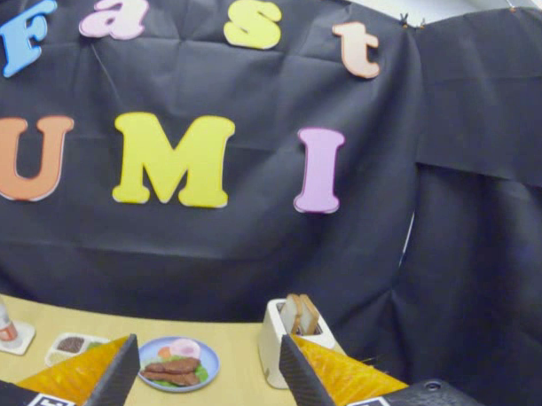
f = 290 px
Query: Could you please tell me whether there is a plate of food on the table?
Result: Yes, there is.
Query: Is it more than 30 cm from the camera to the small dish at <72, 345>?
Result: Yes
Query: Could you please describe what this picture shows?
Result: A gripper with dark and orange fingers faces a light wooden table holding a plate of food, a small white container and a white holder with brown items, in front of a black cloth with colorful letters on it.
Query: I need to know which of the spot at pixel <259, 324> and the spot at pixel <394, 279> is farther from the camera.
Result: The spot at pixel <394, 279>
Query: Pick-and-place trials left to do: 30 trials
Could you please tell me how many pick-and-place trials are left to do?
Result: There are 30 trials left to do.
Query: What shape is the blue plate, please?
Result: The blue plate is round.
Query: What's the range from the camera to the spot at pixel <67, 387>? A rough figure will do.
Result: 6 cm
